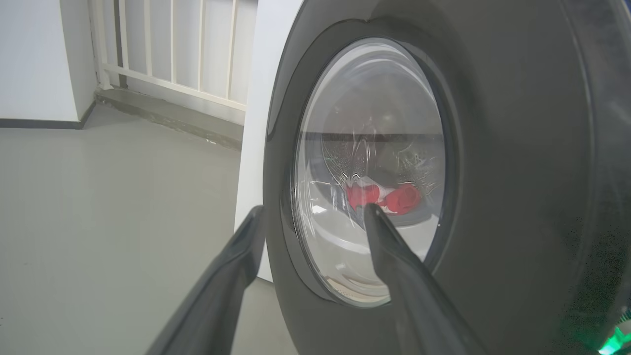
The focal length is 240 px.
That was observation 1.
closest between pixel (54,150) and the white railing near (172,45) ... pixel (54,150)
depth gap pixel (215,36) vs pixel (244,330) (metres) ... 0.77
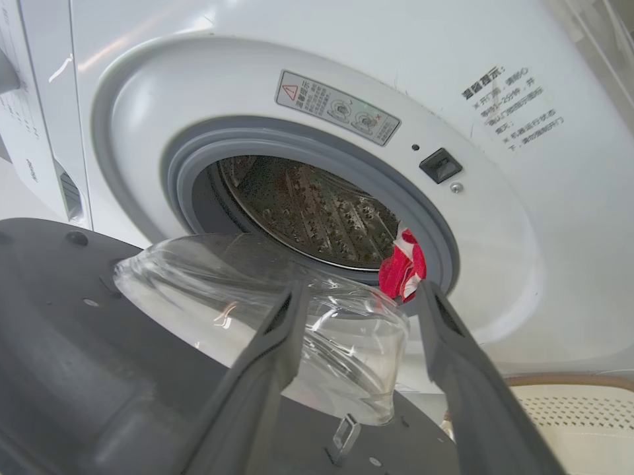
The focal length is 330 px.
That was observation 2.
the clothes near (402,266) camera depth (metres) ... 0.44
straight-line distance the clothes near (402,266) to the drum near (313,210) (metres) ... 0.36
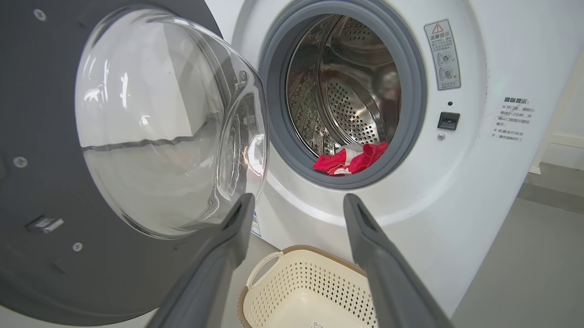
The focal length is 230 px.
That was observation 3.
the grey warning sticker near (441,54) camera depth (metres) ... 0.27
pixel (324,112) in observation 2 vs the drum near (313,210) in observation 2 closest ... pixel (324,112) in observation 2
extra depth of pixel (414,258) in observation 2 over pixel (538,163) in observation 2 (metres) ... 0.22
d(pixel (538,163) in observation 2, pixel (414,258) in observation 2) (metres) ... 0.24
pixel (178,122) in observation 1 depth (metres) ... 1.50
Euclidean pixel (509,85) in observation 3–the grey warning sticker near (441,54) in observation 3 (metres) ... 0.08
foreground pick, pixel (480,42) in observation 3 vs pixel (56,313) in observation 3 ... pixel (56,313) in observation 3
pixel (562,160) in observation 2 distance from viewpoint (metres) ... 0.17
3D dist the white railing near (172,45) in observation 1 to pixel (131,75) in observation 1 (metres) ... 0.44
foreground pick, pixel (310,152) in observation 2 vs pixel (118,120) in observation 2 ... pixel (310,152) in observation 2
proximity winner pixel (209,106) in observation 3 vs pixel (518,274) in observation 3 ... pixel (209,106) in observation 3
